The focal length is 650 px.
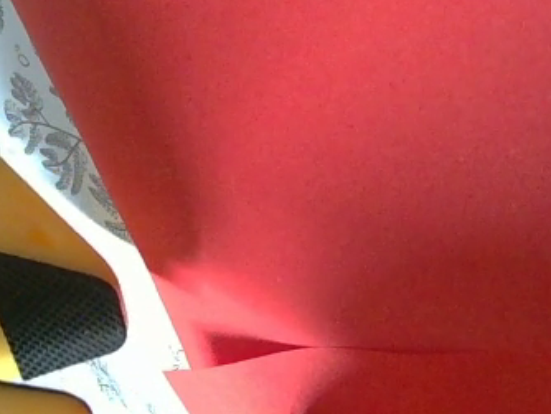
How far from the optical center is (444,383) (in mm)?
68

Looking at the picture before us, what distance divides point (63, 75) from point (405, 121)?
7.4cm

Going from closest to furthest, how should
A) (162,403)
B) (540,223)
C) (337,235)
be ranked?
(540,223)
(337,235)
(162,403)

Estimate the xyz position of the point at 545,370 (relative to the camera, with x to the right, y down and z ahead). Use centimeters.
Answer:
(2.4, 1.5, 5.7)

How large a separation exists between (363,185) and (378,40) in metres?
0.01

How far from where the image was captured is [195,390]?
0.11 m

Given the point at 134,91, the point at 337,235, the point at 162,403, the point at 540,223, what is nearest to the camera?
the point at 540,223

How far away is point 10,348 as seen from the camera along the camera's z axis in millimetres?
106

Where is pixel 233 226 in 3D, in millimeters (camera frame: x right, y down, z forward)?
(-6, 3, 90)

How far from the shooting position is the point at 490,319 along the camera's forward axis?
0.199 feet

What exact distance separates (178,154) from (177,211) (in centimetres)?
1.0

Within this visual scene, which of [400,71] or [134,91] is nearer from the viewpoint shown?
[400,71]

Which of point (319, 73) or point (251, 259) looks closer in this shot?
point (319, 73)

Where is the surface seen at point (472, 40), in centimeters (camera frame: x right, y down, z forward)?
(1.6, -1.4, 5.3)

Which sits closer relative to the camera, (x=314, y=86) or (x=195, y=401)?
(x=314, y=86)

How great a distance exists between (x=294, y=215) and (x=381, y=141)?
0.02 meters

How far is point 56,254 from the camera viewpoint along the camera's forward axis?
0.323 ft

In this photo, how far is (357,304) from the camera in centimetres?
7.6

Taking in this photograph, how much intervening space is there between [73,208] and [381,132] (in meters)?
0.10

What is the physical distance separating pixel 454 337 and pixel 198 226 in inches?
1.76

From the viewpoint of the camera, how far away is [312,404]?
0.09 metres

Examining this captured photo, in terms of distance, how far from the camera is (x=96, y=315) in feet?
0.34

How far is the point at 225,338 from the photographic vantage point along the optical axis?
0.343 ft
